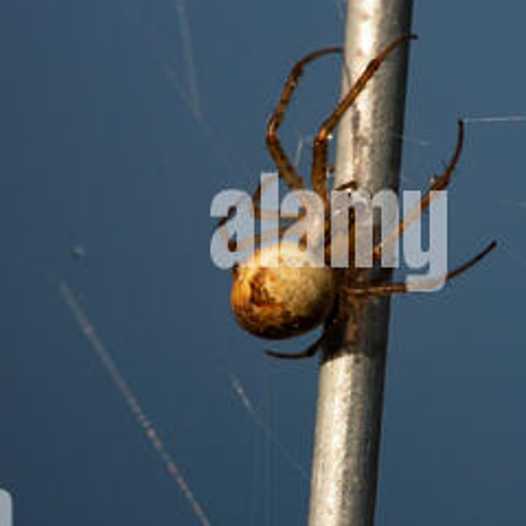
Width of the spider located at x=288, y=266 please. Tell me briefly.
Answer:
It's about 1.5 cm across.
